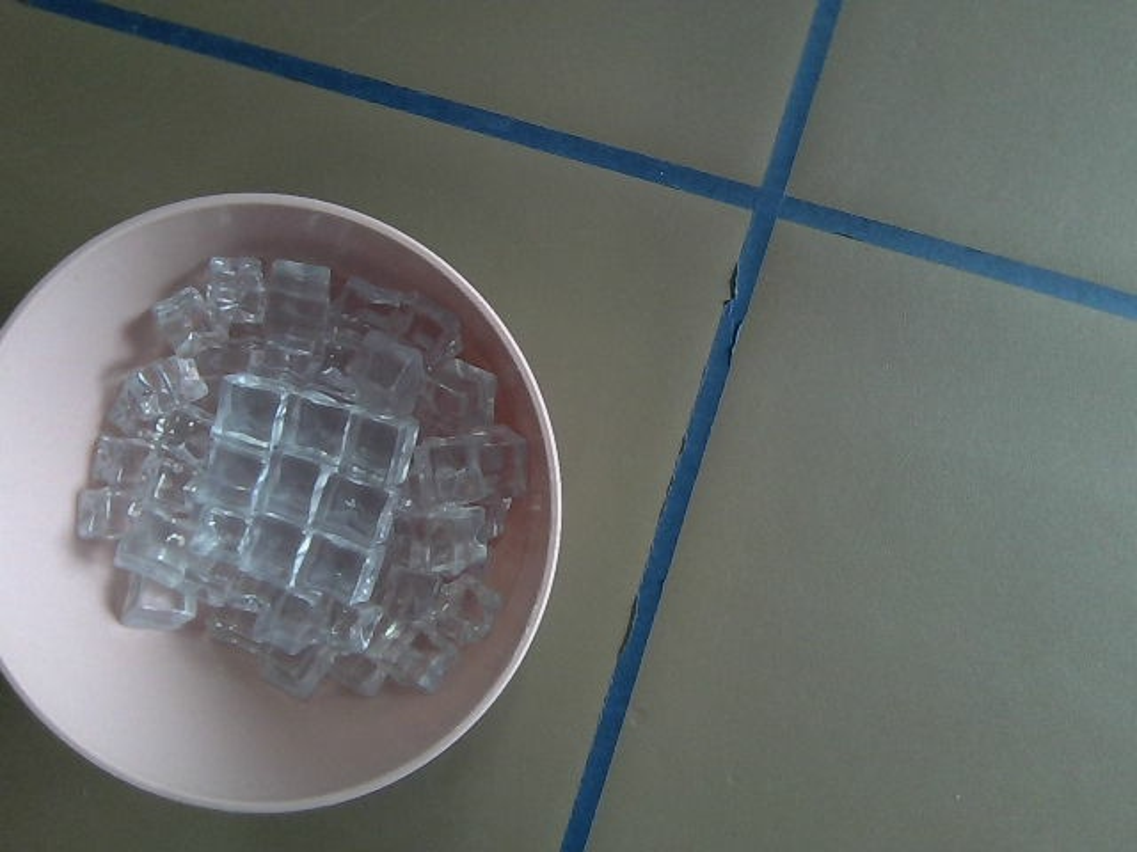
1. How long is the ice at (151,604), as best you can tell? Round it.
1 inch
